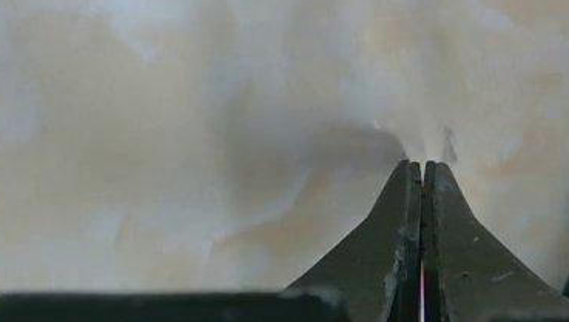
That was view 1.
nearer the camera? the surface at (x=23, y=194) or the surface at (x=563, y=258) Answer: surface at (x=23, y=194)
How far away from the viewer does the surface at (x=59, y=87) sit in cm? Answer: 13.4
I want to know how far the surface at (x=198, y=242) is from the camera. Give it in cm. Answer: 14.8
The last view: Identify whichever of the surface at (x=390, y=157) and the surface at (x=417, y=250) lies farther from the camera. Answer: surface at (x=390, y=157)
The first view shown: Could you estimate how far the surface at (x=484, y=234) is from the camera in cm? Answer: 10.1
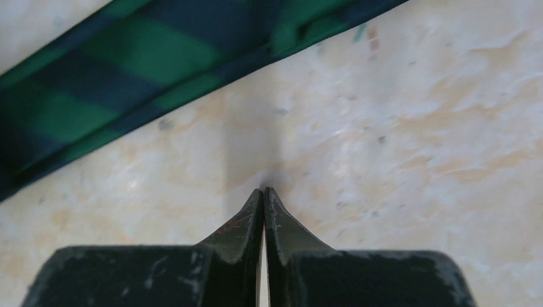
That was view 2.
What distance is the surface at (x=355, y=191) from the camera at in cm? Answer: 15.1
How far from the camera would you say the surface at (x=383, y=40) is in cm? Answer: 12.8
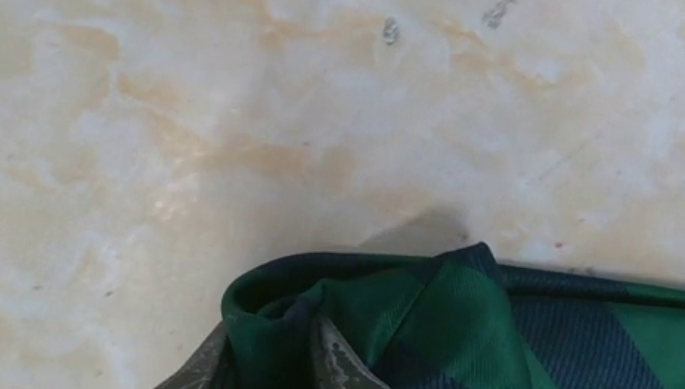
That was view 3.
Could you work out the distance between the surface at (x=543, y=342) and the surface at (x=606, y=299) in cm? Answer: 2.0
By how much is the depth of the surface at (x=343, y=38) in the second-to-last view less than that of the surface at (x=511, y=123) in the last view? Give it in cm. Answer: 3.0
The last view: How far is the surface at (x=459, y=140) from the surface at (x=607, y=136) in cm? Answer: 3.6
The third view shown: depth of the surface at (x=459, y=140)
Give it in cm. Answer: 15.7
